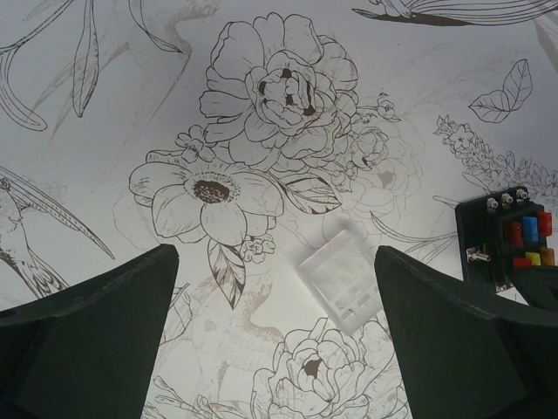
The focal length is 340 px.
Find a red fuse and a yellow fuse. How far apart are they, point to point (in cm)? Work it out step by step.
Red fuse: at (543, 217), depth ≈ 26.5 cm
Yellow fuse: at (534, 257), depth ≈ 26.7 cm
Offset in the image plane ≈ 3.2 cm
Depth offset = 26.7 - 26.5 = 0.2 cm
Straight-line distance = sqrt(offset in the image plane^2 + depth offset^2) = sqrt(3.2^2 + 0.2^2) = 3.2 cm
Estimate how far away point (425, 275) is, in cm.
10.4
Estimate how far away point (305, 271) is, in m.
0.248
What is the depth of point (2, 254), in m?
0.198
